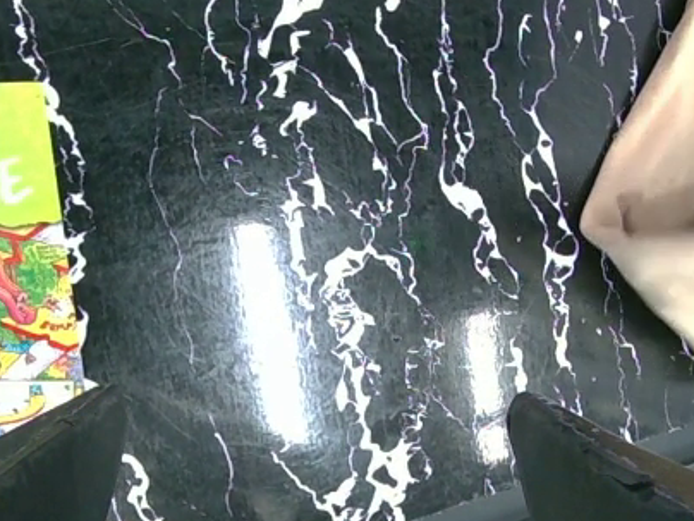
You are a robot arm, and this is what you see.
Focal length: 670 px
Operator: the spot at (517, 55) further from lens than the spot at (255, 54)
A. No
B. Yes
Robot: B
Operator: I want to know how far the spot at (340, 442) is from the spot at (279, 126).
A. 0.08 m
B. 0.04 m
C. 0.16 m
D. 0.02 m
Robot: C
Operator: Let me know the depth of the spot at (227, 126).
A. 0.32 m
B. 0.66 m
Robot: A
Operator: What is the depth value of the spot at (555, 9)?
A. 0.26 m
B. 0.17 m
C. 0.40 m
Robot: C
